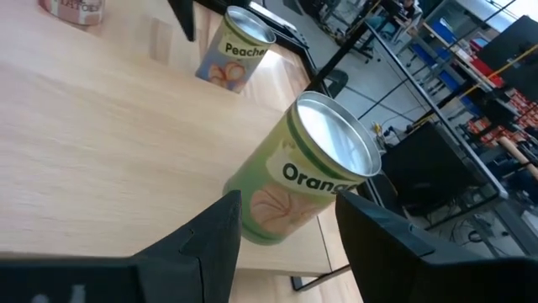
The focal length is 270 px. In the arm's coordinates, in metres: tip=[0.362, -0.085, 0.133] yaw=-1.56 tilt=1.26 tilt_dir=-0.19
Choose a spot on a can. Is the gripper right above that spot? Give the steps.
Can: pixel (316, 156)
Going straight down, the gripper lands at: (196, 287)
Gap right in the image ≈ 0.021 m
Gap up in the image ≈ 0.042 m
Image right, in the arm's axes = (cos(yaw), sin(yaw)) = (cos(-1.56), sin(-1.56)) = (0.011, -1.000)
Image up, in the arm's axes = (-sin(yaw), cos(yaw)) = (1.000, 0.011)
Move = gap right · image right + gap up · image up = 0.021 · (0.011, -1.000) + 0.042 · (1.000, 0.011) = (0.042, -0.021) m
New position = tip + move = (0.362, -0.085) + (0.042, -0.021) = (0.404, -0.106) m
Distance to move = √(0.042² + (-0.021)²) = 0.047 m
Lined up (within 0.02 m)? 0.047 ≥ 0.02, so no
